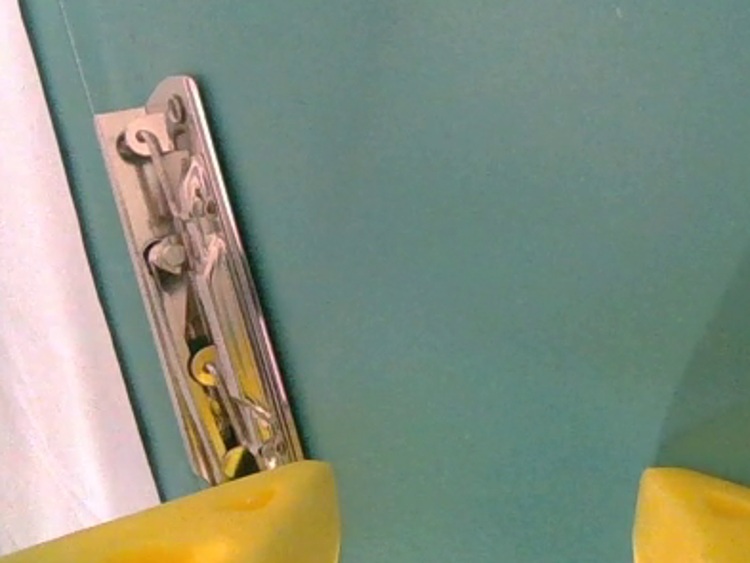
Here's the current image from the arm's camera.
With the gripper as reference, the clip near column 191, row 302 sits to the left.
